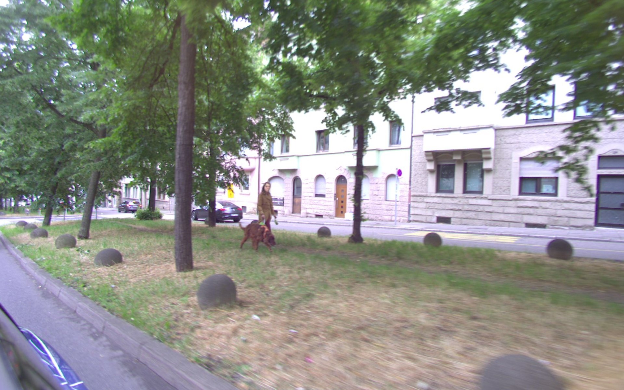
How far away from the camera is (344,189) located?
2208 centimetres

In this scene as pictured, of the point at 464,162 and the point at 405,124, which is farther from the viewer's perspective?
the point at 464,162

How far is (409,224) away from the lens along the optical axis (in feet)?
57.9

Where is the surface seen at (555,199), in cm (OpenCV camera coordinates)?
(1090, 23, 1424)

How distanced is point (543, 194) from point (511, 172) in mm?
1595

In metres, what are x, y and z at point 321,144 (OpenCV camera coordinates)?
(1.03, -3.49, 23.72)

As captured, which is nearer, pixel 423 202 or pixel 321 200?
pixel 423 202

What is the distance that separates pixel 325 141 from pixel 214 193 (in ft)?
55.5

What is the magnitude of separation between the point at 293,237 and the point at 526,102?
6.92 metres

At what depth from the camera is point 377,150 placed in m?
19.8

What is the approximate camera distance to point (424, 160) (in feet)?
58.9

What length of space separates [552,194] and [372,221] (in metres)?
9.11

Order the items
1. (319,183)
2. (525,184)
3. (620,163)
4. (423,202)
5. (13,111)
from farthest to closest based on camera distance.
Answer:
1. (319,183)
2. (423,202)
3. (525,184)
4. (620,163)
5. (13,111)

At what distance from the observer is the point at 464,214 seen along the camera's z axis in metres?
16.6

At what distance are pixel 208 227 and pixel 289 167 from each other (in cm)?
1168

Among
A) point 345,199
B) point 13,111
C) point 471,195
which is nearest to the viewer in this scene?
point 13,111

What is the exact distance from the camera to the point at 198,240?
9.90 m

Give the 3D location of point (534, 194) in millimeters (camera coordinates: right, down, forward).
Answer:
(10478, 18, 14961)

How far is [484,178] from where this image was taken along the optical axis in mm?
16108

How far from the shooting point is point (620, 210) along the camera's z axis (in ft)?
42.9

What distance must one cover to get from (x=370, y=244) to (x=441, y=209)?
1000 centimetres

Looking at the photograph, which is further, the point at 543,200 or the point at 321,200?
the point at 321,200

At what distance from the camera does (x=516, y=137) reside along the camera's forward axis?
15.2 metres
